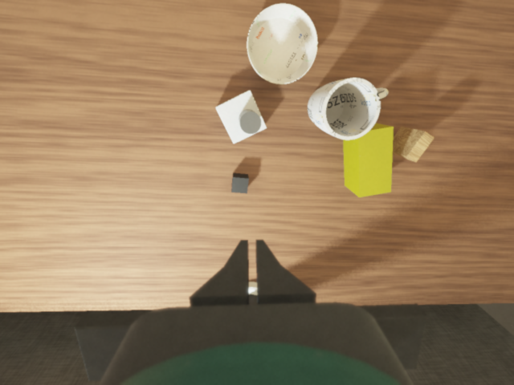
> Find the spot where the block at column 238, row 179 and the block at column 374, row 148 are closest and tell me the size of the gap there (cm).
17.7
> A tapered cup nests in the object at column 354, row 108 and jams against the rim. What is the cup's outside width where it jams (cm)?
7.0
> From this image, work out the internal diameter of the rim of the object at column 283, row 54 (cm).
10.0
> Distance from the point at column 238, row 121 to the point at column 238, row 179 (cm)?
9.7
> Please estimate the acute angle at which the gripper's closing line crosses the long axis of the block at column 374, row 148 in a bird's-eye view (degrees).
82
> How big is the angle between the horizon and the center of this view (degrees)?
69
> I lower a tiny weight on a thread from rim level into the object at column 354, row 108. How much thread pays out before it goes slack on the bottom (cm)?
9.9
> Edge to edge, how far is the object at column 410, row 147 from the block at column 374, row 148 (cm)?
2.3
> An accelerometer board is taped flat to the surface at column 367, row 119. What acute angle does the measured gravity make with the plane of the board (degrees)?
1
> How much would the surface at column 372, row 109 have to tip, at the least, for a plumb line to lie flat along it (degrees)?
1
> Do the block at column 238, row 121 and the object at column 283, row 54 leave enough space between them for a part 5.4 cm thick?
No.
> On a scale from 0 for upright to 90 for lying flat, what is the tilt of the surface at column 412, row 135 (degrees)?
0
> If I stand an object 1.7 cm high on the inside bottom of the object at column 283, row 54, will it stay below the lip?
Yes.
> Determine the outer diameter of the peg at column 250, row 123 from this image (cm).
2.9
